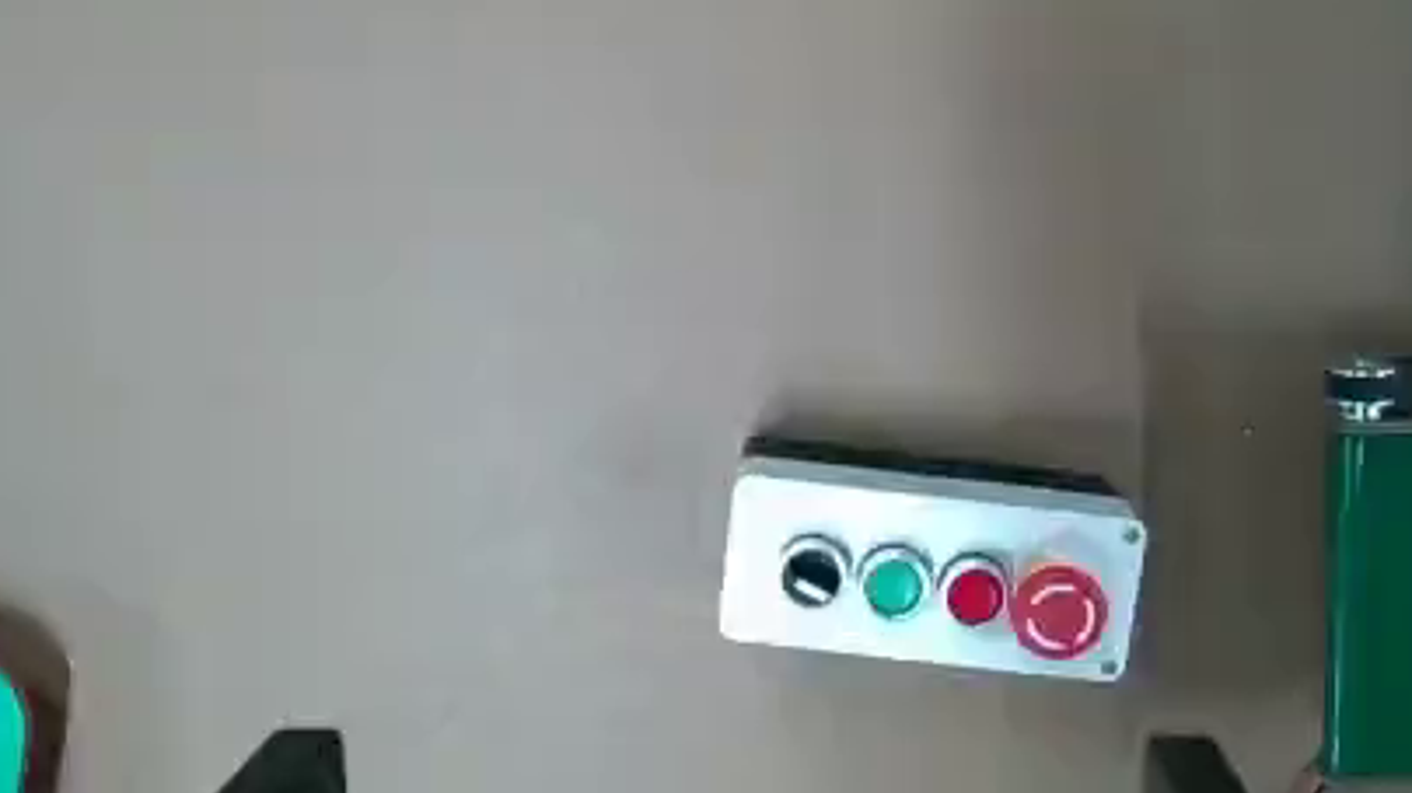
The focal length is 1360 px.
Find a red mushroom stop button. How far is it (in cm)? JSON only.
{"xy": [1057, 609], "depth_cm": 54.0}
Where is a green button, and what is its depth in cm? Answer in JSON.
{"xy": [896, 585], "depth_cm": 54.8}
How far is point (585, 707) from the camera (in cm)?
63.5
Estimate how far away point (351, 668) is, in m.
0.632
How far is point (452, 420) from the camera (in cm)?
61.4
